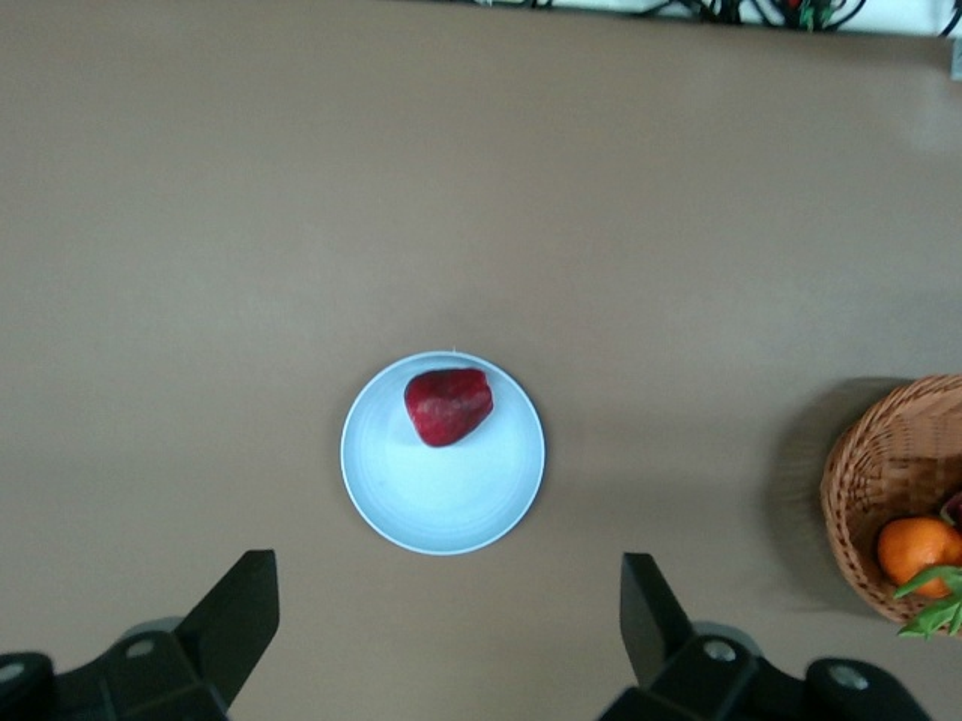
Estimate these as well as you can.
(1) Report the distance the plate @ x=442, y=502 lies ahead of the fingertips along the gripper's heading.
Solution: ~41.1cm
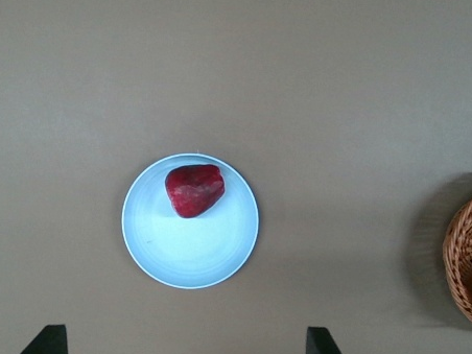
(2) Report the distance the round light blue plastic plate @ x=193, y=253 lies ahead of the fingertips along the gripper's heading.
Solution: ~44.0cm
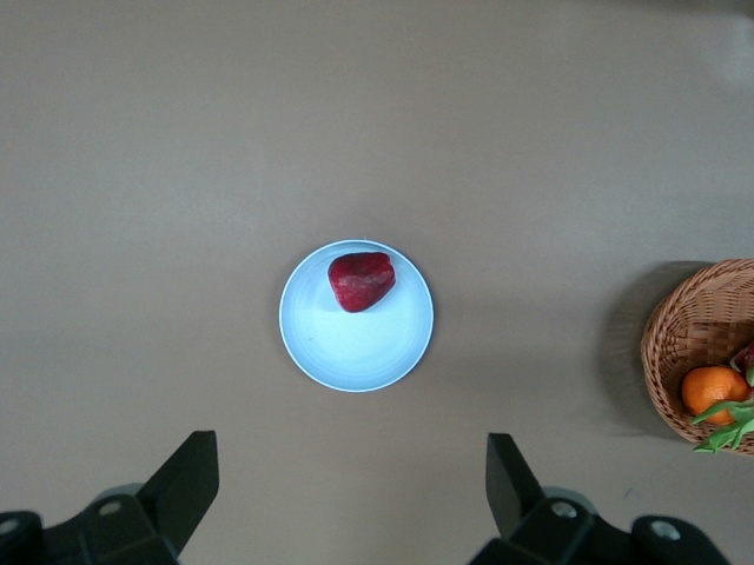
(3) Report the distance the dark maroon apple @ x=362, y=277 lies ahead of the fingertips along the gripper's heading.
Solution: ~37.7cm
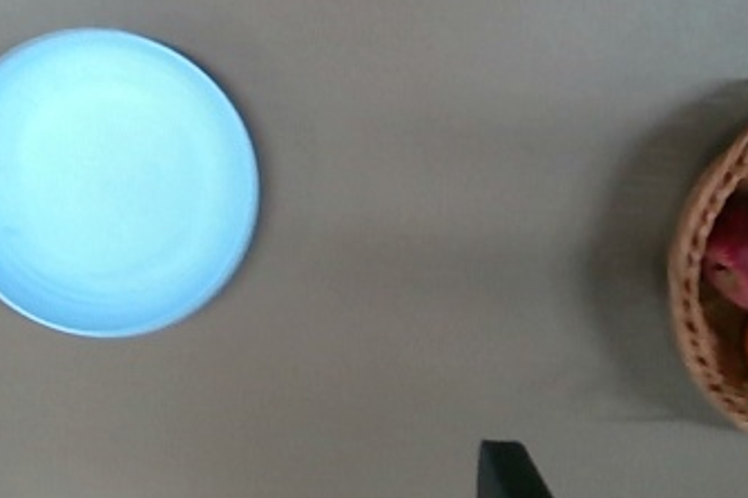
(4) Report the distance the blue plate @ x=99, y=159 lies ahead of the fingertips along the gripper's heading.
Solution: ~40.7cm
